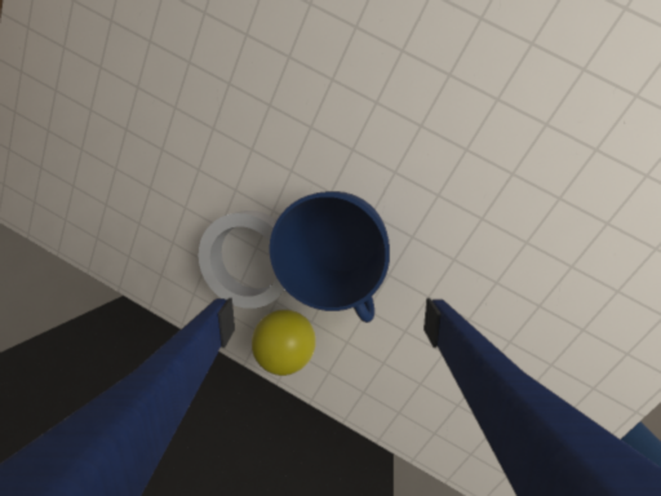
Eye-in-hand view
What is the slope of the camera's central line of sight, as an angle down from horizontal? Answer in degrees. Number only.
73

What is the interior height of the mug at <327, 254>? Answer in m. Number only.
0.07

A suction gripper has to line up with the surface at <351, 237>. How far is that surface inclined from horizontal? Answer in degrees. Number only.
0

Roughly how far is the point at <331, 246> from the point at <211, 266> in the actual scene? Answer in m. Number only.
0.13

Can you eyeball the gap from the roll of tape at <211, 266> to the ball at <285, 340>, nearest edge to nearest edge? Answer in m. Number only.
0.01

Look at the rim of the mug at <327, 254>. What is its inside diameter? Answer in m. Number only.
0.09

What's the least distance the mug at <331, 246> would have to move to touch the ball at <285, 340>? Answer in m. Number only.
0.04

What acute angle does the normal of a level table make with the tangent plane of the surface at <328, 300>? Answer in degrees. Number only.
2

